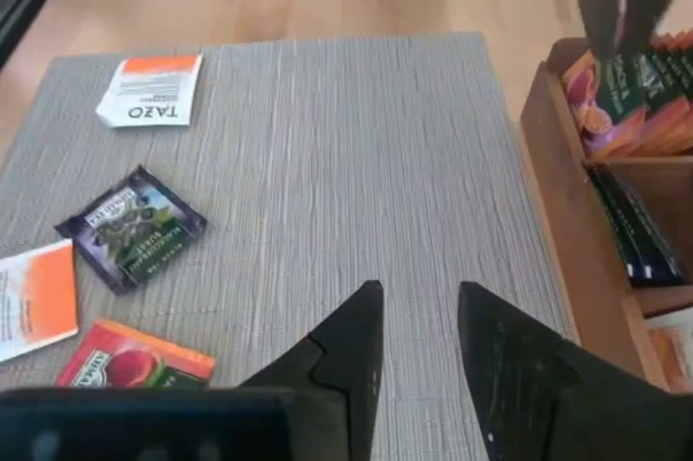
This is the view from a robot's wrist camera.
How far away does the wooden tray at (680, 182) sit from the point where this was shot?
24 centimetres
Does the end effector need a leftward or rightward shift to align with the dark sachet at (137, 225)?
Left
What lateral offset do the fingertips have to make up to be aligned with the wooden tray at (680, 182)?
Right by 16 centimetres
How far ahead of your fingertips is the dark sachet at (137, 225), counting only the way the gripper faces?
15 centimetres
